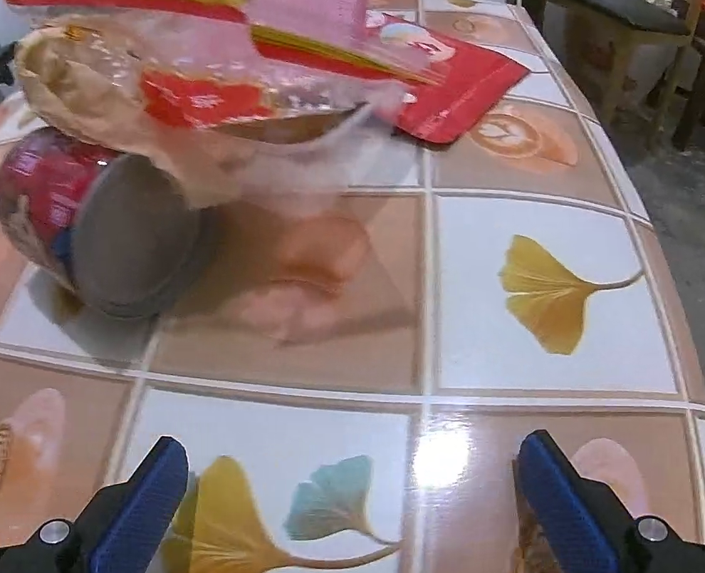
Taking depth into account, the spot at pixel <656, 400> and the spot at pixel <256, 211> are 175 mm apart.
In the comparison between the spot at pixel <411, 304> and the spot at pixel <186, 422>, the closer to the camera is the spot at pixel <186, 422>.
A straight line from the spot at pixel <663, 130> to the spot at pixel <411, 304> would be 1430 mm long.
